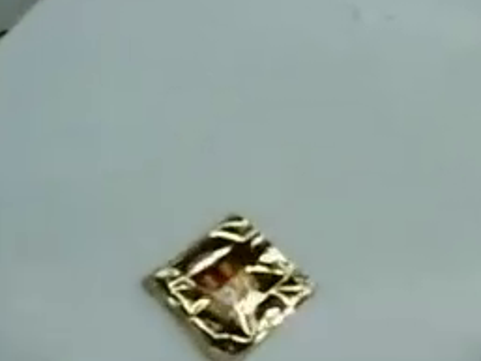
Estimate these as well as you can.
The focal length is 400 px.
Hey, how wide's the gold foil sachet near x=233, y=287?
About 6.0 cm
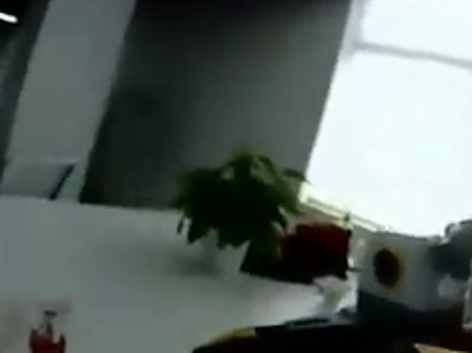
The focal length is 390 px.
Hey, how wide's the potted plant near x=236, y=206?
About 32.7 cm
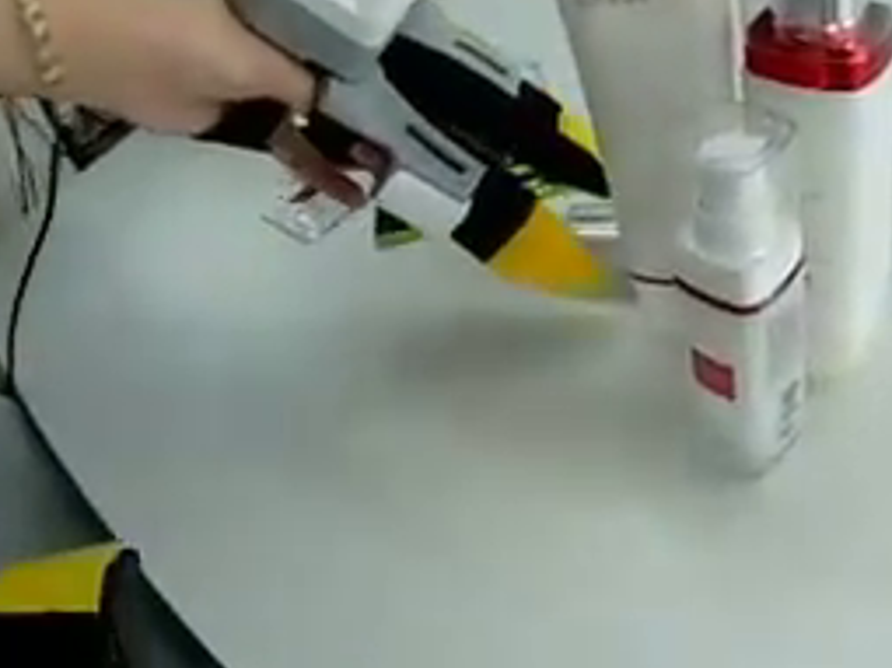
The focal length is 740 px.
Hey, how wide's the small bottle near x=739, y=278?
About 3.3 cm
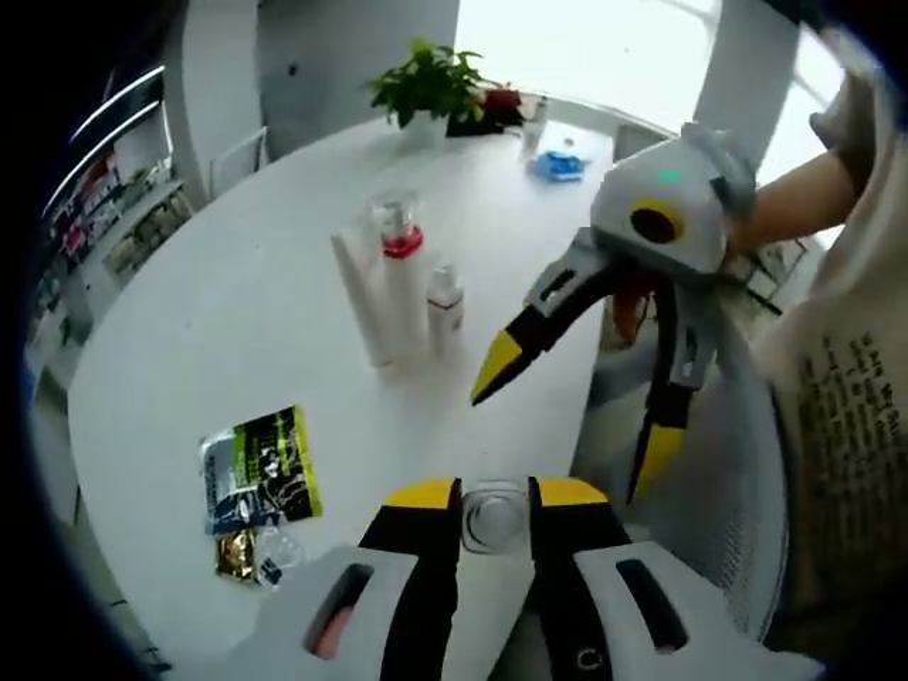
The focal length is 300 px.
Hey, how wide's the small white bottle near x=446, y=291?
About 3.2 cm
